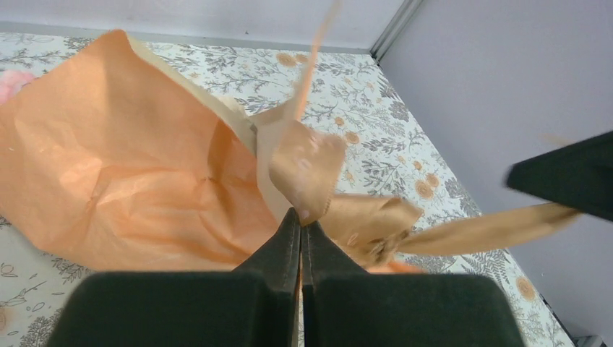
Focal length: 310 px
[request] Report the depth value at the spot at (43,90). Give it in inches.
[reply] It's roughly 9.4 in from the lens.
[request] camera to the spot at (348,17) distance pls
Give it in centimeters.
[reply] Looks like 66.7 cm.
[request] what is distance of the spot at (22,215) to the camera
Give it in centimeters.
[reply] Maybe 25.5 cm.
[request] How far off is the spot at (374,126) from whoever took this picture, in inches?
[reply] The camera is 23.7 in from the spot at (374,126).
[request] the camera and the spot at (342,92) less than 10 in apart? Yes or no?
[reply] No.
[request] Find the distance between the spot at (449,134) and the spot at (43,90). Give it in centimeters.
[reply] roughly 69.1 cm
